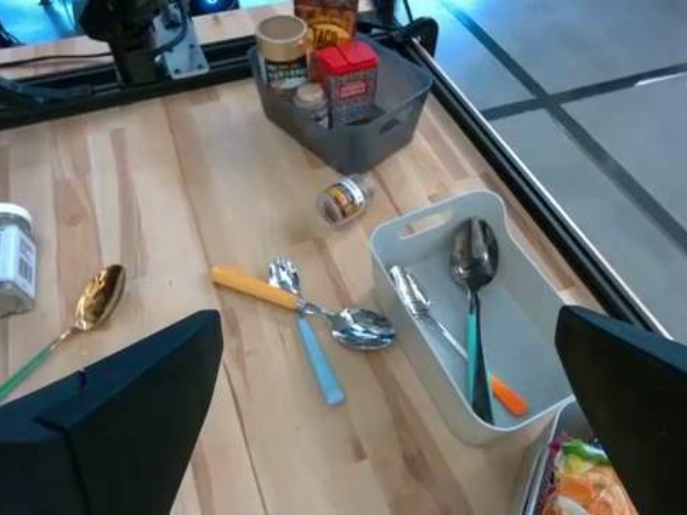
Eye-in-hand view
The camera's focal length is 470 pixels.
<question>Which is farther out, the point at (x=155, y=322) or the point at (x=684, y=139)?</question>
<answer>point at (x=684, y=139)</answer>
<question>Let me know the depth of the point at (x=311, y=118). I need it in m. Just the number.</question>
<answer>0.543</answer>
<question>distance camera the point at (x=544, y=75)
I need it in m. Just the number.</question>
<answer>2.092</answer>
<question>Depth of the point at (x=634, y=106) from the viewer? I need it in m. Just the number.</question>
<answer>1.975</answer>
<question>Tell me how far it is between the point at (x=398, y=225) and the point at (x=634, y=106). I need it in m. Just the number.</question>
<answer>2.078</answer>
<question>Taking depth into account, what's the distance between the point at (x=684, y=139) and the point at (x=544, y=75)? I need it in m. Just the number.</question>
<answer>0.643</answer>
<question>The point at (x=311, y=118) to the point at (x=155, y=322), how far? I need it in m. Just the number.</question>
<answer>0.282</answer>
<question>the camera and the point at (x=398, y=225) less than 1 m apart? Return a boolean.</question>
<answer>True</answer>
